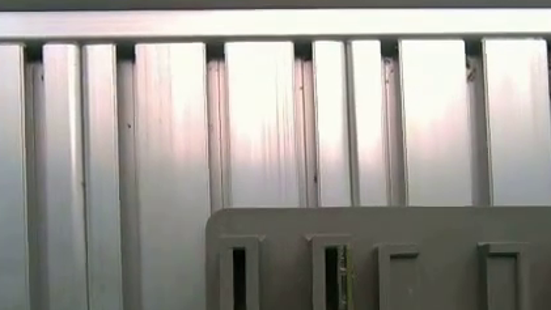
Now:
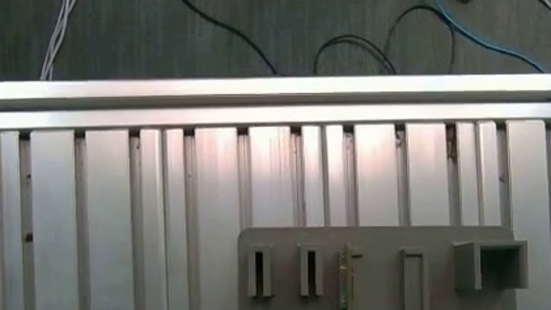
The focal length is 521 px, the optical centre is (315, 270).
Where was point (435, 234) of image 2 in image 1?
[535, 221]
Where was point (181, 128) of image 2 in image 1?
[111, 44]
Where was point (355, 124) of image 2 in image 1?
[400, 40]
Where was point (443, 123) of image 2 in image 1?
[542, 40]
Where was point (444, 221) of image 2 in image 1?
[547, 201]
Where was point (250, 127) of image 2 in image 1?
[228, 43]
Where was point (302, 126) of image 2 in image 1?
[314, 41]
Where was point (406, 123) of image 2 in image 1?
[484, 39]
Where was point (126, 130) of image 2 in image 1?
[19, 45]
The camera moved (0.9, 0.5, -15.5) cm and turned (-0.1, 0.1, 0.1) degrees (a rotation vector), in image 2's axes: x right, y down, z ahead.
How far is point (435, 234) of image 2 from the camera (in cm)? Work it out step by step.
Match in image 1: (535, 221)
Lens distortion: small
With the camera's turn undone = (535, 221) rotated by (0.1, -0.1, -0.1) degrees = (534, 220)
Disparity in x = 534 - 435 = 99 px
Pixels from centre = 534 - 315 = 219 px
Depth = (focal length · move right - pixels from centre · move ahead) / disparity = (521 · 0.9 - 219 · (-15.5)) / 99 = (468.9 - (-3394.5)) / 99 = 3863.4 / 99 = 39.0 cm
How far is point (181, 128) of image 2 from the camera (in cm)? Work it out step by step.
Match in image 1: (111, 44)
Lens distortion: small
With the camera's turn undone = (111, 44) rotated by (0.1, -0.1, -0.1) degrees = (109, 43)
Disparity in y = 43 - 128 = -85 px
Pixels from centre = 43 - 270 = -227 px
Depth = (focal length · move down - pixels from centre · move ahead) / disparity = (521 · 0.5 - (-227) · (-15.5)) / (-85) = (260.5 - 3518.5) / (-85) = -3258 / (-85) = 38.3 cm
